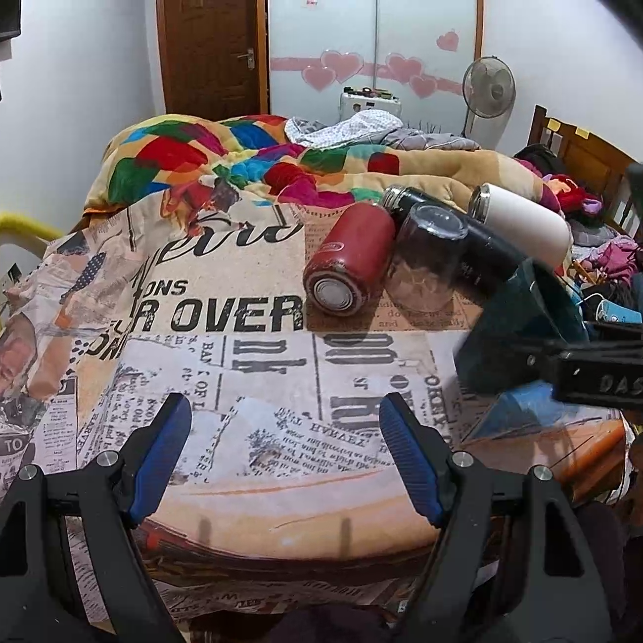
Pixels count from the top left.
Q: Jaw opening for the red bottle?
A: 5.6 centimetres.
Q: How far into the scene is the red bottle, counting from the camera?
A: 21.7 centimetres.
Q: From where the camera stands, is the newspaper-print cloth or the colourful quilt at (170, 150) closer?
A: The newspaper-print cloth.
